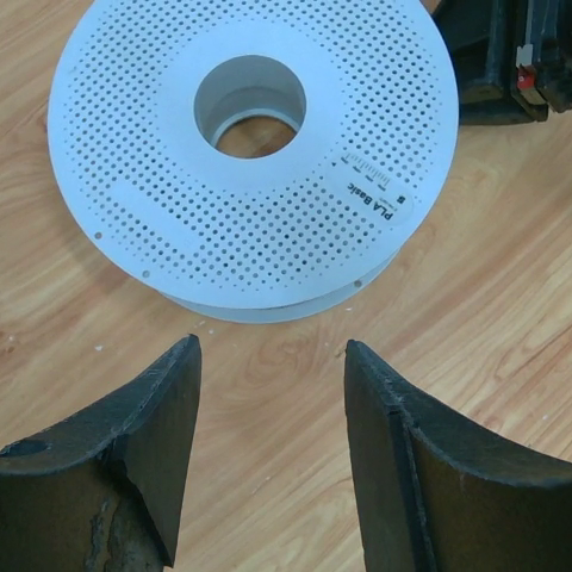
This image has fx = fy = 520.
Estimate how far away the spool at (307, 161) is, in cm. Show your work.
Real size ≈ 18.8 cm
Edges: (53, 161), (451, 161)
Apparent size = 451 - 53 = 398 px
Depth = focal length · real size / apparent size = 520 · 18.8 / 398 = 24.6 cm
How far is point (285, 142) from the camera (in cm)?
32.2
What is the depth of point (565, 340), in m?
0.306
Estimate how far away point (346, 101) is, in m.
0.247
